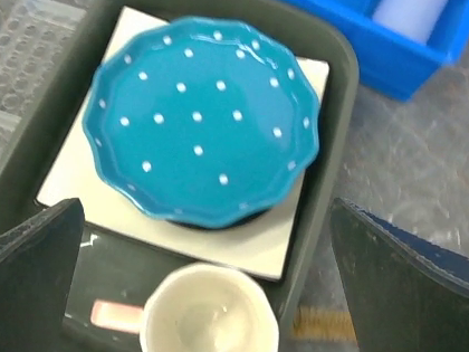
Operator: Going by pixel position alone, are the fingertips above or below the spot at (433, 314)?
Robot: above
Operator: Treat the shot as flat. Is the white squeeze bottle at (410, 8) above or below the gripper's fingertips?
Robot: above
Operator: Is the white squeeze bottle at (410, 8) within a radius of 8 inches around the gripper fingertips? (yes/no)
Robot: no
